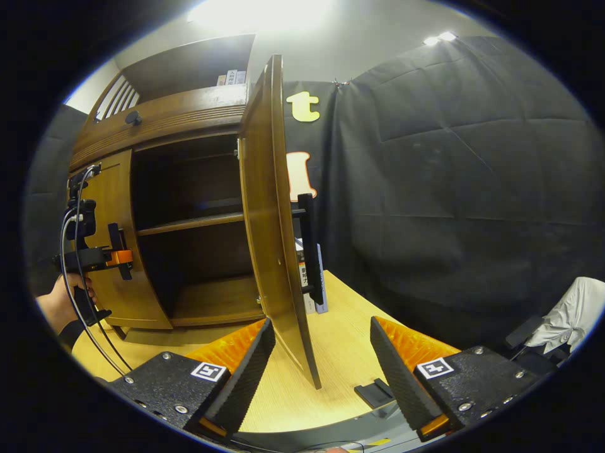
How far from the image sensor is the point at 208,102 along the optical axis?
1.161 ft

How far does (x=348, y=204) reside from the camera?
1.05m

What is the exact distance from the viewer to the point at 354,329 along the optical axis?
1.616ft

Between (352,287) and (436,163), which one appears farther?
(352,287)

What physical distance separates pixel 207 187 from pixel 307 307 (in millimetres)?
571

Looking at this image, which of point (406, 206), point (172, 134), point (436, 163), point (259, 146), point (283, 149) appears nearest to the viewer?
point (283, 149)

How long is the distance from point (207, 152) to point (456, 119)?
2.734 ft

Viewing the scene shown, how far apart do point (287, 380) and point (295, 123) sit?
1.38 meters

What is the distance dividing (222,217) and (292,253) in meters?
0.29

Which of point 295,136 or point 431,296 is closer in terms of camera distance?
point 431,296

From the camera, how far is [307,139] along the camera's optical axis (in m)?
1.16

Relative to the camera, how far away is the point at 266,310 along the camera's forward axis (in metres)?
0.45

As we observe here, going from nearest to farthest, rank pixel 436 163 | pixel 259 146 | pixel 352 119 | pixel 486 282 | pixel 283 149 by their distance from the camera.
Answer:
1. pixel 283 149
2. pixel 259 146
3. pixel 486 282
4. pixel 436 163
5. pixel 352 119

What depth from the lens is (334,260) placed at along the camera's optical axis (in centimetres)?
119.0

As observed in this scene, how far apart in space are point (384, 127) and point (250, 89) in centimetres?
65.1

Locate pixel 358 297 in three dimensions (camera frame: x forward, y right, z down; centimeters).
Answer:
(65.9, 19.7, 28.7)

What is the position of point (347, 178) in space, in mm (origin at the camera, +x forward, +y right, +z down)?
(1045, 239, -297)

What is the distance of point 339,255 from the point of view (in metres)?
1.15

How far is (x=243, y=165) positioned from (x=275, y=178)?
0.840 ft

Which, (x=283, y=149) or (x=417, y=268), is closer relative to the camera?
(x=283, y=149)

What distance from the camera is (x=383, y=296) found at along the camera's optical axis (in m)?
0.84

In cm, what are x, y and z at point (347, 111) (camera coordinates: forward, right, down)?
(103.3, 25.6, -80.2)

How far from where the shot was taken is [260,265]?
367mm
